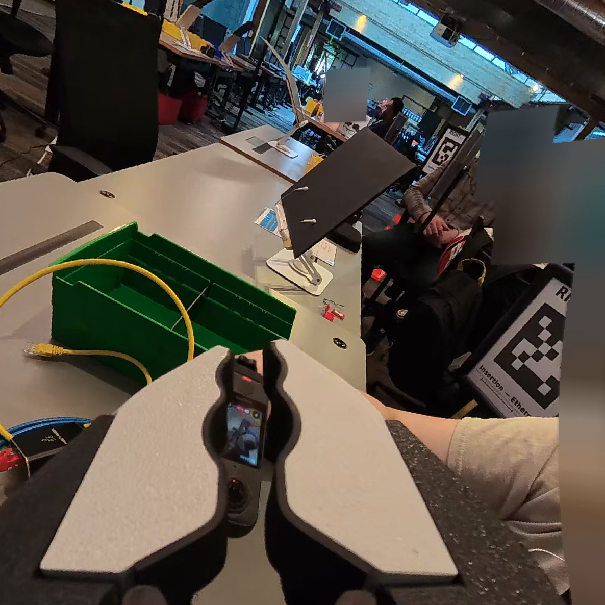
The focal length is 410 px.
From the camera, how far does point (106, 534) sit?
0.059 meters

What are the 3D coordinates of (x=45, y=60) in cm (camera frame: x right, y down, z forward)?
(-262.4, -237.3, 438.5)

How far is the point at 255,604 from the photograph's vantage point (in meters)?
0.332

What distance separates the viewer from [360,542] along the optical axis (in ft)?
0.208

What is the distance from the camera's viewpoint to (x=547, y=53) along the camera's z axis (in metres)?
5.909

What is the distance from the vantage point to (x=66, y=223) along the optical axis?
0.720 metres

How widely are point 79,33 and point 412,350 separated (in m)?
1.478

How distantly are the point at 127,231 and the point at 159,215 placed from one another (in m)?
0.451

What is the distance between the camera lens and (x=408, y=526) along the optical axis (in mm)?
67

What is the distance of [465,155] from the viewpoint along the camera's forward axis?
1.990 m

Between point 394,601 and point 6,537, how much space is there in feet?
0.204

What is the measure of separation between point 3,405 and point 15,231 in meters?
0.361

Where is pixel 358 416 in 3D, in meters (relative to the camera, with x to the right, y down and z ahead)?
(0.013, 0.027, 0.095)

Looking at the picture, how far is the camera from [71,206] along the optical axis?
0.777m

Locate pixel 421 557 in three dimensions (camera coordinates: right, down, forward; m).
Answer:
(0.019, 0.041, 0.062)

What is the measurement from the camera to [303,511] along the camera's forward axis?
6.7 cm
